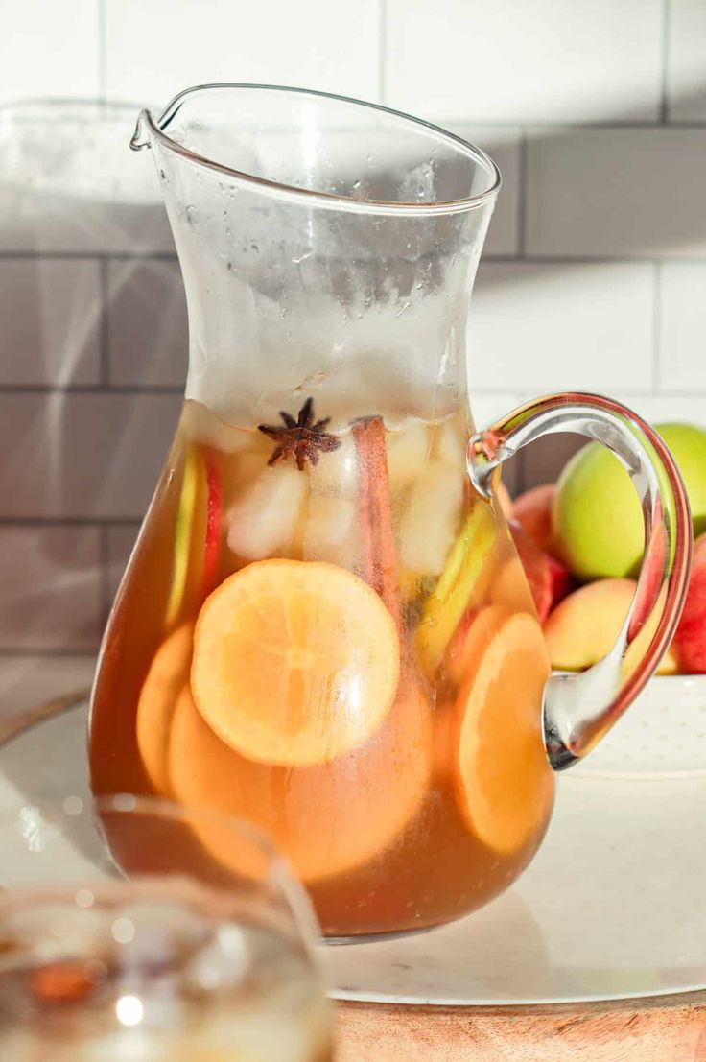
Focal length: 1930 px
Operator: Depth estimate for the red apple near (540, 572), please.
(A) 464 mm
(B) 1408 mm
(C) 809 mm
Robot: (C) 809 mm
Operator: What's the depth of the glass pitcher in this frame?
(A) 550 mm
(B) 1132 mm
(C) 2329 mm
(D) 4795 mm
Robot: (A) 550 mm
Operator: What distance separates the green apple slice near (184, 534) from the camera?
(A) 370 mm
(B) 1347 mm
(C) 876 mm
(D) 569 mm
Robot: (D) 569 mm
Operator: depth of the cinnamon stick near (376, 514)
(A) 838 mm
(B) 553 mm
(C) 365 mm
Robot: (B) 553 mm
